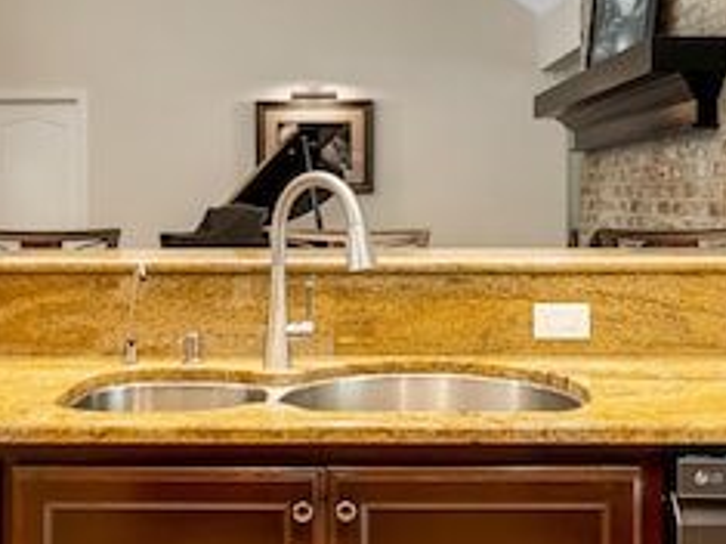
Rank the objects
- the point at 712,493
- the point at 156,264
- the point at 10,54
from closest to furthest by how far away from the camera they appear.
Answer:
the point at 712,493 < the point at 156,264 < the point at 10,54

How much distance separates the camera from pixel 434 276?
229cm

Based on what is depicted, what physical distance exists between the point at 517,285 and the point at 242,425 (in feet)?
2.77

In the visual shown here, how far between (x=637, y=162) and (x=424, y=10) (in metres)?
3.01

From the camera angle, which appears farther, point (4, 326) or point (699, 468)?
point (4, 326)

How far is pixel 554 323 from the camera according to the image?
2300mm

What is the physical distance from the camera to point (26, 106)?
7.59 m

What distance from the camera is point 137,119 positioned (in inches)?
301

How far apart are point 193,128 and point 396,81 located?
1504 millimetres

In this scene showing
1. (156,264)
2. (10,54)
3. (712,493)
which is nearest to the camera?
(712,493)

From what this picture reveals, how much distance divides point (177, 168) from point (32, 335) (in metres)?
5.47

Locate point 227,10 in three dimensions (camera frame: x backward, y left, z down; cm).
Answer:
(-765, 99, -189)

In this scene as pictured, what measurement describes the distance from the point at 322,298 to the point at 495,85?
18.9 ft

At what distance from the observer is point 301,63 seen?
771 centimetres

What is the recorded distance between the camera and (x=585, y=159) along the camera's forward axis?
6.50 m

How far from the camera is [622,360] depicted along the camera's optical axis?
2251 mm

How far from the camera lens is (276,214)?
2120 mm

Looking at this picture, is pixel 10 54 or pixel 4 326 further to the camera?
pixel 10 54

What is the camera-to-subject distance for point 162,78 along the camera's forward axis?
7.63 metres

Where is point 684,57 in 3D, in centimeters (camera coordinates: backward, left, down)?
(-380, -113, -76)

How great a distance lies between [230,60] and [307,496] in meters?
6.36

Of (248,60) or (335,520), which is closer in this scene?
(335,520)

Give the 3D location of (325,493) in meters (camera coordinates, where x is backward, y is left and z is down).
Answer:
(-1.65, 0.06, 0.33)
